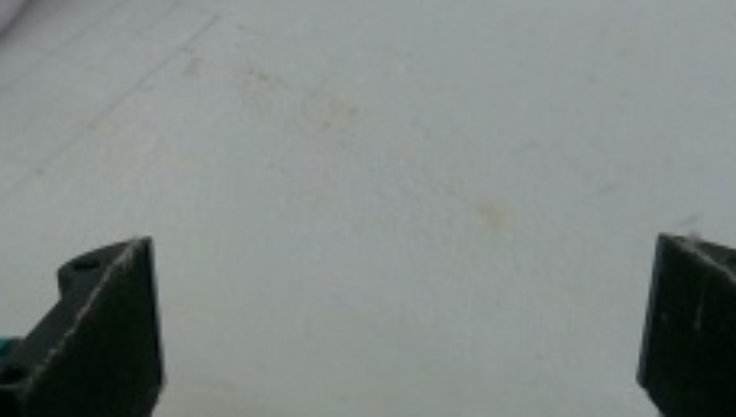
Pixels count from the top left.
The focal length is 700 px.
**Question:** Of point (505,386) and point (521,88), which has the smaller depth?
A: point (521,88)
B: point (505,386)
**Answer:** B: point (505,386)

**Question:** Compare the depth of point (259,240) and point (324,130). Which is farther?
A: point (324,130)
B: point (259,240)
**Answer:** A: point (324,130)

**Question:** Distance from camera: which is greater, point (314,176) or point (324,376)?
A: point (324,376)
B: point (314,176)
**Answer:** B: point (314,176)

